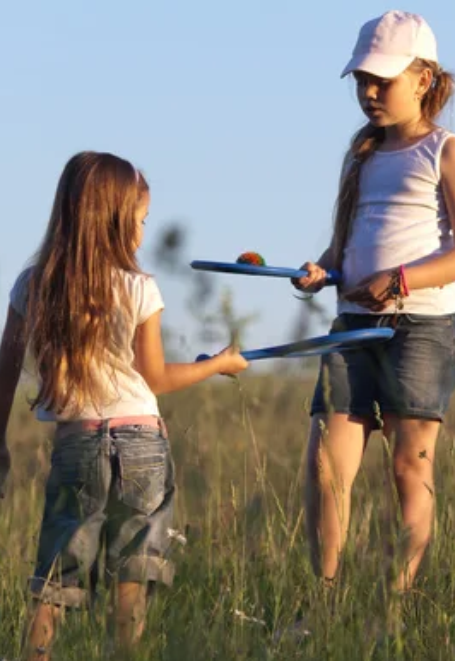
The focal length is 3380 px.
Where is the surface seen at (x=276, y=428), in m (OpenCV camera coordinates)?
(0.28, 0.57, 19.60)

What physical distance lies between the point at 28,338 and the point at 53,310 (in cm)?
24

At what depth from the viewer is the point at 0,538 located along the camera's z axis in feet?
37.6

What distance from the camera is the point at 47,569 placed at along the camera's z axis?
8.81 m

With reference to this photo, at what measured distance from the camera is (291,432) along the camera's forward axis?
18.8 m

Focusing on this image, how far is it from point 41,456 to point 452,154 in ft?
7.05

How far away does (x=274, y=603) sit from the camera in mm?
9856

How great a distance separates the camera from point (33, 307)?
8942 millimetres

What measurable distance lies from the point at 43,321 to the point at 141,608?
31.4 inches

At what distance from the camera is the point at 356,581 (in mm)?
9018

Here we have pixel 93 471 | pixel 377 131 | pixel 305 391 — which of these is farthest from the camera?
pixel 305 391

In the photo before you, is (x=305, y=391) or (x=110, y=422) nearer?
(x=110, y=422)

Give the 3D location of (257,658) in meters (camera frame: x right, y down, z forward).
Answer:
(0.07, 0.75, 7.75)

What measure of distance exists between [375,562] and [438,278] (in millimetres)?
982

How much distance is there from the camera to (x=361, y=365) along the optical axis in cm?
994

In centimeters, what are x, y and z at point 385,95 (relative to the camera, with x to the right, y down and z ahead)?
(47, -70, 1005)

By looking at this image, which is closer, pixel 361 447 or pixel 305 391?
pixel 361 447

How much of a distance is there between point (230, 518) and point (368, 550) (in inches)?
41.2

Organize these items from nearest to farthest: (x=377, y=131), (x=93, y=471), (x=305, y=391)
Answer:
1. (x=93, y=471)
2. (x=377, y=131)
3. (x=305, y=391)

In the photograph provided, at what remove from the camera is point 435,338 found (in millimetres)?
9824

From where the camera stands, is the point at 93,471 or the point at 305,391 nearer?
the point at 93,471

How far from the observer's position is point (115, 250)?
8.97 metres

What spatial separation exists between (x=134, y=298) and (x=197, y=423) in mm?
5719
